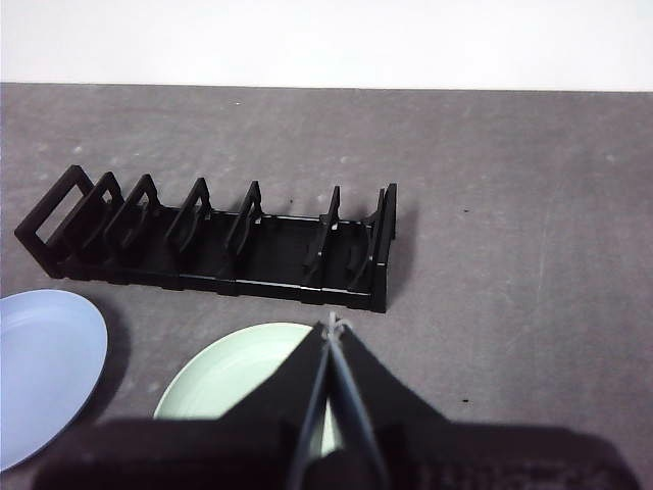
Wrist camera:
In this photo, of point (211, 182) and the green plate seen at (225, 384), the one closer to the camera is the green plate seen at (225, 384).
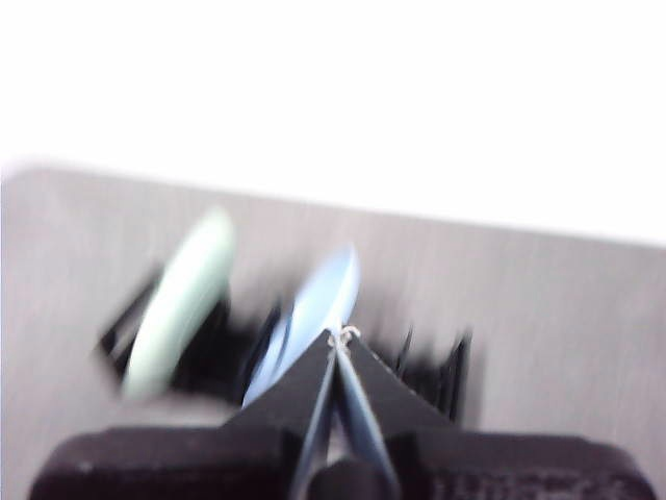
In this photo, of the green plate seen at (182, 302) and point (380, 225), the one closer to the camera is the green plate seen at (182, 302).
